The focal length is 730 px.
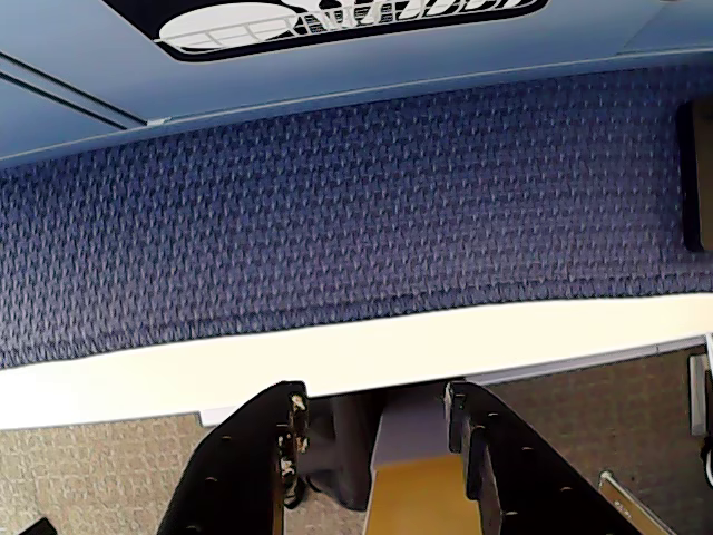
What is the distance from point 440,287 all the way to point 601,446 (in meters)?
1.016

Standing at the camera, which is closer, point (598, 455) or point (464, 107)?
point (464, 107)

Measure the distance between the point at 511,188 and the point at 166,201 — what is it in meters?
0.191

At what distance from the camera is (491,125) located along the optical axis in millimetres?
394

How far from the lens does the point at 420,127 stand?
39.6 cm

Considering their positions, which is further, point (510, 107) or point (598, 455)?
point (598, 455)

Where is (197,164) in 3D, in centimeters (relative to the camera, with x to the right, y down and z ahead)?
(-10.3, -5.5, 40.1)

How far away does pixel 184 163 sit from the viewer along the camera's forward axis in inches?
15.80

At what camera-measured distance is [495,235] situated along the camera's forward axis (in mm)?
402

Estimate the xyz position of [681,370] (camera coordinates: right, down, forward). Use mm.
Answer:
(533, 191, 1276)

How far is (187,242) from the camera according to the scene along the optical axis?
0.407 meters

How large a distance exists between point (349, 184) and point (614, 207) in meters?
0.147

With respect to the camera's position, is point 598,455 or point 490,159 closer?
point 490,159

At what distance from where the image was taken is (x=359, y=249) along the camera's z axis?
40.5 centimetres

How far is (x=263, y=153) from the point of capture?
1.311 feet

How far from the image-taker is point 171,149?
0.401 meters

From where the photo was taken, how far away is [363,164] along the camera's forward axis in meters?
0.399

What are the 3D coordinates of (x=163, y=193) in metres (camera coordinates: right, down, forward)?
(-0.123, -0.039, 0.404)

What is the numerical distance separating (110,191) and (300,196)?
0.108m

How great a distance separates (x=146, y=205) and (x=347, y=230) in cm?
11.4

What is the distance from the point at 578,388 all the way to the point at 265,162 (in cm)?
101.1
